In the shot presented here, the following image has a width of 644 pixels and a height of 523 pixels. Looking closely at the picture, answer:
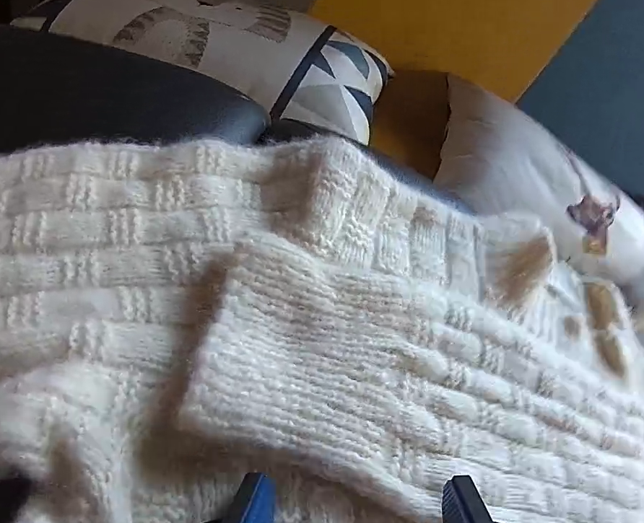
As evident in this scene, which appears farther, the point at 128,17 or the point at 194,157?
the point at 128,17

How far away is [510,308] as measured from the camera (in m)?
0.222

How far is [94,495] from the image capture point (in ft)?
0.308

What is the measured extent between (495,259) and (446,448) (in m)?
0.122

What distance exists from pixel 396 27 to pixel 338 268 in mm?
637

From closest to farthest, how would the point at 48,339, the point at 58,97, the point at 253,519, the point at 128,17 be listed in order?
the point at 253,519 → the point at 48,339 → the point at 58,97 → the point at 128,17

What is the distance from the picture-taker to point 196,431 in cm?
12.0

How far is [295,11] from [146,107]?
0.548m

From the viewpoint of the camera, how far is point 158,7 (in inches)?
18.24

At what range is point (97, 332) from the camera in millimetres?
127

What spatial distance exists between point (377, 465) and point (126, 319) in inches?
3.80

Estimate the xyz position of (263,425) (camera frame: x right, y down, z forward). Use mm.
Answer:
(-18, 49, 128)

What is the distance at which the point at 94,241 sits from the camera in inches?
5.59

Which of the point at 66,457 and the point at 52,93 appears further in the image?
the point at 52,93

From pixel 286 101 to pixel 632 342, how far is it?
0.413 m

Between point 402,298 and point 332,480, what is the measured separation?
0.081m

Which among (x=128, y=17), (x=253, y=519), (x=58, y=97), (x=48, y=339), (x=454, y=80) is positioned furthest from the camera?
(x=454, y=80)

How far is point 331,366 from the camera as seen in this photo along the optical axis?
151 millimetres

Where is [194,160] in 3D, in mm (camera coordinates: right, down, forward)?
(-53, -44, 181)

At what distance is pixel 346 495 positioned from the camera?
13.5 centimetres

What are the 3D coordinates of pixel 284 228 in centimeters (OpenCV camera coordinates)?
(-1.5, -1.4, 18.0)

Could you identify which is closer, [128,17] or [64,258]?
[64,258]

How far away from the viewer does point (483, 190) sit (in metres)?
0.565
